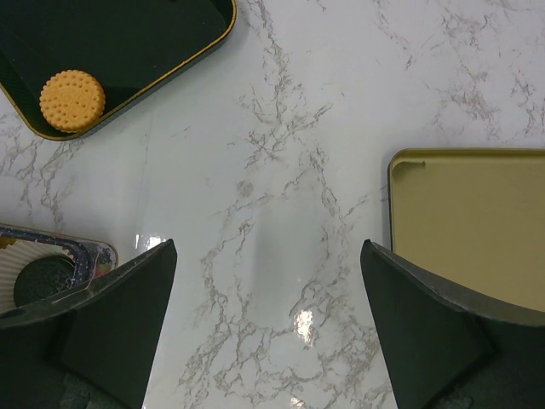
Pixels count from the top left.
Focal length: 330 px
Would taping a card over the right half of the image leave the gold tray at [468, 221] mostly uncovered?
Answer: no
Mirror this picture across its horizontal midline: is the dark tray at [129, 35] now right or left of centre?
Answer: left
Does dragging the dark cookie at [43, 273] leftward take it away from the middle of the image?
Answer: yes
